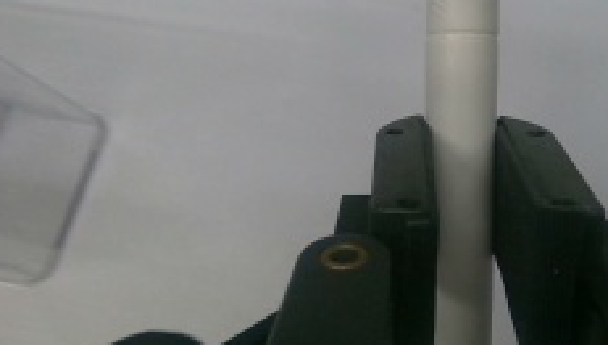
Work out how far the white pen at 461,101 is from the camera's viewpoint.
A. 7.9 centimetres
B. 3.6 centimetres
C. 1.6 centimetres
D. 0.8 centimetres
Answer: A
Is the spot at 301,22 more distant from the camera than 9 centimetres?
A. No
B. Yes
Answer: B
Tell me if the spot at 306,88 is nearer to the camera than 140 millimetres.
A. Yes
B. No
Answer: B
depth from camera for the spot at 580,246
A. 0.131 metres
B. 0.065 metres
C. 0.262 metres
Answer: B
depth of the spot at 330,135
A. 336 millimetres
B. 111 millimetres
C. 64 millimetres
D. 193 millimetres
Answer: D
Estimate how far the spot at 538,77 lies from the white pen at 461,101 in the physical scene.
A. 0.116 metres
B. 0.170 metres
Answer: A
